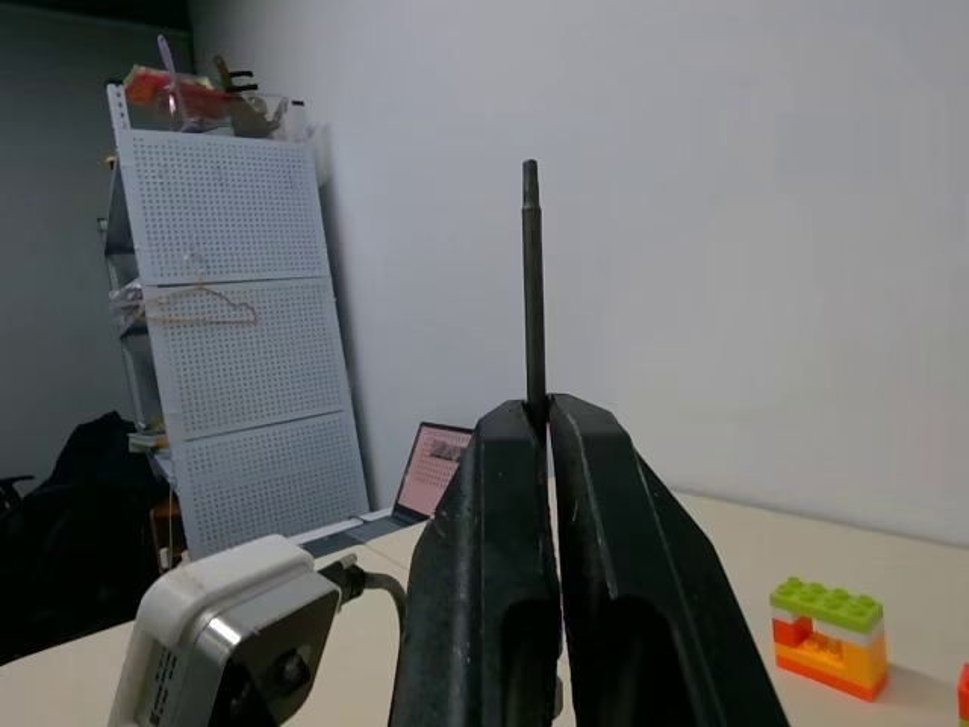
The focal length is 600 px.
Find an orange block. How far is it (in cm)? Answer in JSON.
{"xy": [789, 635], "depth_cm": 41.4}
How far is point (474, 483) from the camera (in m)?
0.071
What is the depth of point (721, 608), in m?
0.060
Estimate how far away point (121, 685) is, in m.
0.143
